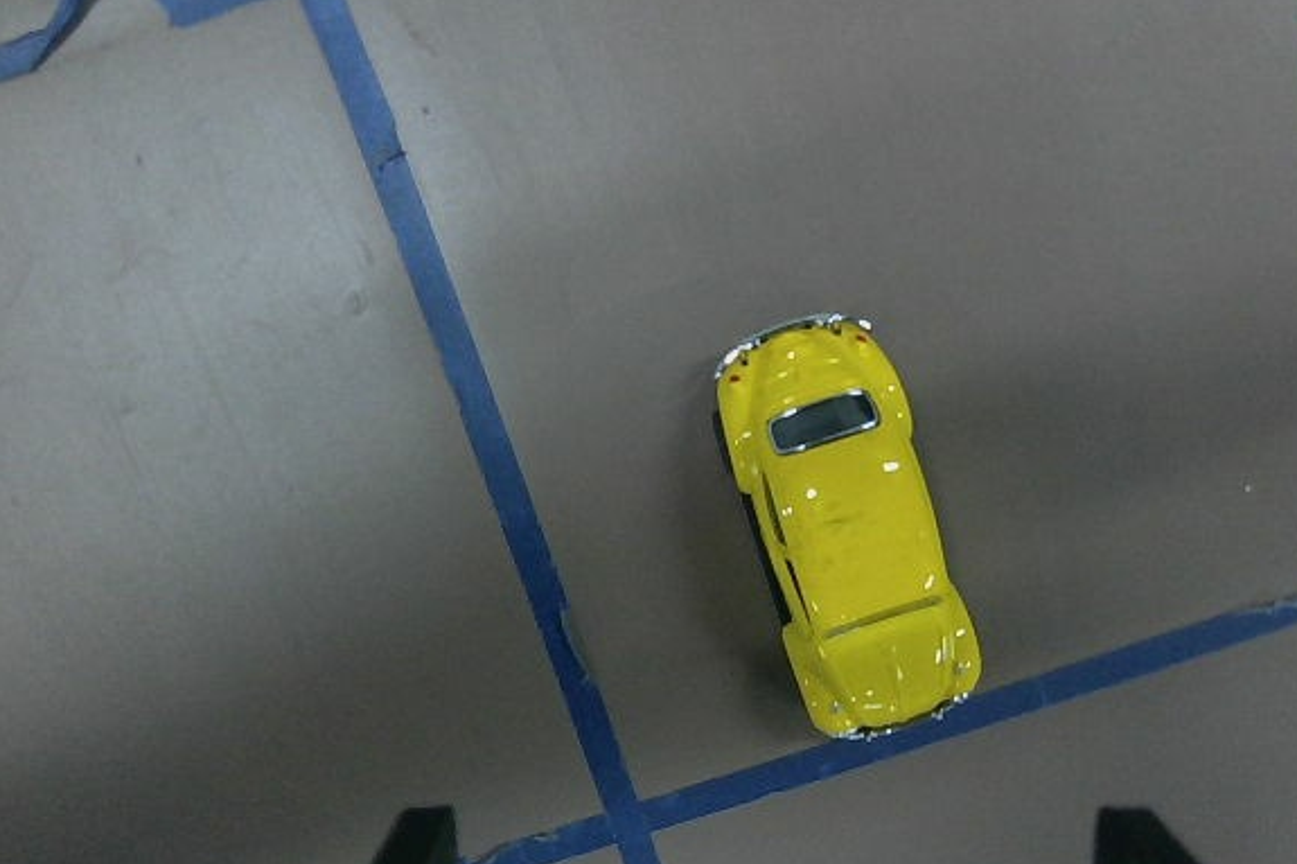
how long the yellow beetle car in real life
No need to be exact. Answer in a sentence. Along its longest axis, the yellow beetle car measures 100 mm.
teleop here, will the yellow beetle car fit between the pads at 20 mm open? No.
Could you estimate how far the yellow beetle car is from the camera? No need to be exact. Answer in a sentence. From the viewpoint of this photo, the yellow beetle car is 244 mm away.
